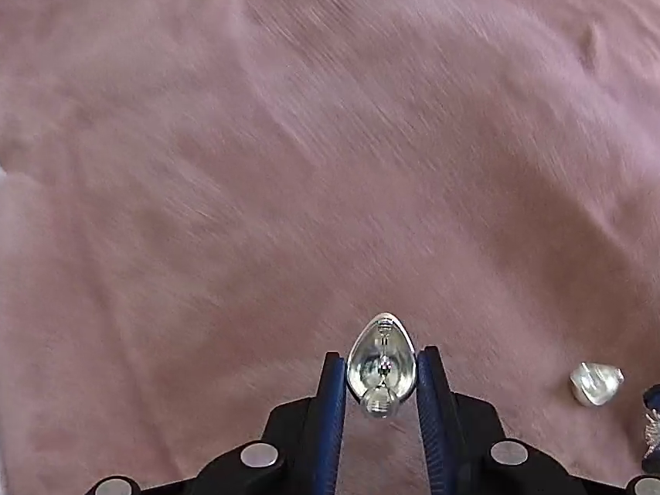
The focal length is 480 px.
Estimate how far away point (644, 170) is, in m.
0.242
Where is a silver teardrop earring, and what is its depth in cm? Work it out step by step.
Position in the image: (382, 371)
Edges: (382, 314), (382, 417)
Span in pixels = 417 − 314 = 103 px
True span ≈ 2.8 cm
Depth = focal length × true span ÷ span in pixels = 480 × 2.8 ÷ 103 = 13.0 cm
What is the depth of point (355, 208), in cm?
23.3
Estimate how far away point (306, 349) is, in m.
0.199
